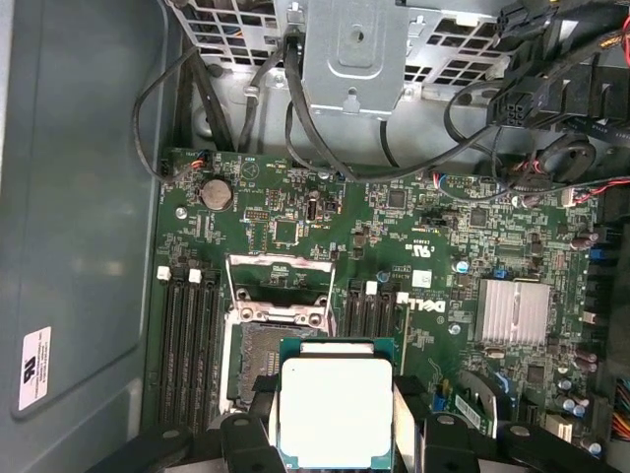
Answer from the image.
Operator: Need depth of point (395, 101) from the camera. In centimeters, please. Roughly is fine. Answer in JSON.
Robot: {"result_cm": 19}
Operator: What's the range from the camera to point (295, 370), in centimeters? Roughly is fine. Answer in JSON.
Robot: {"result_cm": 14}
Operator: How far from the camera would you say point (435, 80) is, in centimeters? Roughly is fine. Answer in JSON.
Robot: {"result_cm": 27}
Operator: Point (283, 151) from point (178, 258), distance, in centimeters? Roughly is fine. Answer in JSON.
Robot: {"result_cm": 11}
